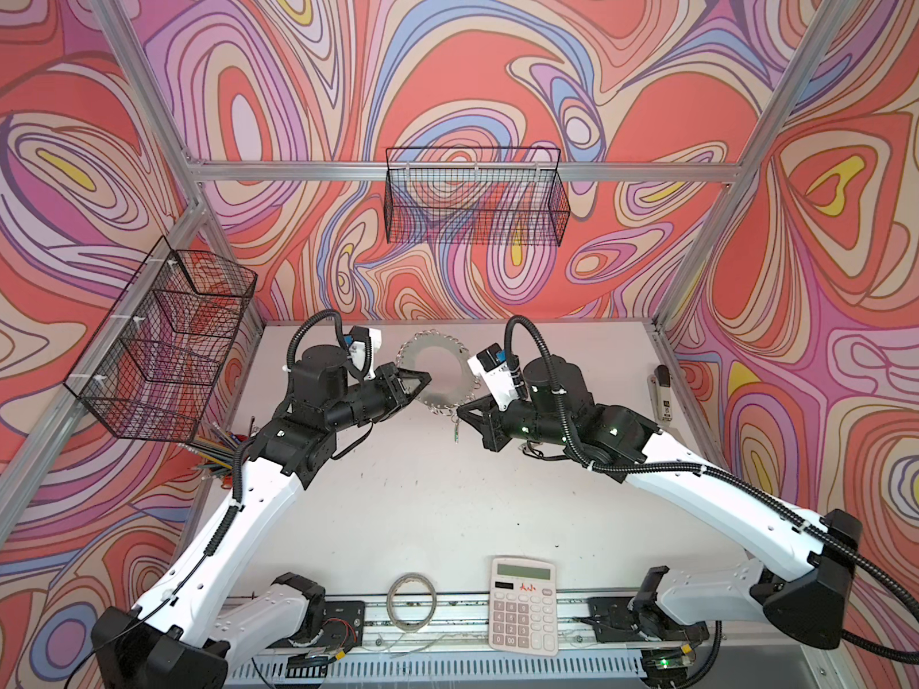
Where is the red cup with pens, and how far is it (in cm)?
(222, 451), 85.2 cm
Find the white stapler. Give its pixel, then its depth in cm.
(663, 394), 103.8 cm
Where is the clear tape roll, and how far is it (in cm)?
(400, 625), 73.0 cm
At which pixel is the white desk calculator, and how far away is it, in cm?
(523, 615), 74.0 cm
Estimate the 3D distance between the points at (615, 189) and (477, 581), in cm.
91.4
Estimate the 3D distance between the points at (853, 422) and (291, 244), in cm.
120.5
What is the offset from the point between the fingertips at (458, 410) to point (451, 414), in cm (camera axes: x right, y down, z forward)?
-1.2, 0.7, 0.1
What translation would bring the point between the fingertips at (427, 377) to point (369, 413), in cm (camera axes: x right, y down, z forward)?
-8.0, 4.9, -9.0
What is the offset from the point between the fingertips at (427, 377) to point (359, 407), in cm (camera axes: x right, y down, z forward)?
-9.1, 3.9, -10.5
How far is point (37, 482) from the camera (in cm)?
54.7
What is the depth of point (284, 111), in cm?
85.6
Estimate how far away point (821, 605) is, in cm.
39.7
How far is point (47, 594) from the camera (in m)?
0.589
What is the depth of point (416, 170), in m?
0.909
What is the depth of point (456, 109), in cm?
86.0
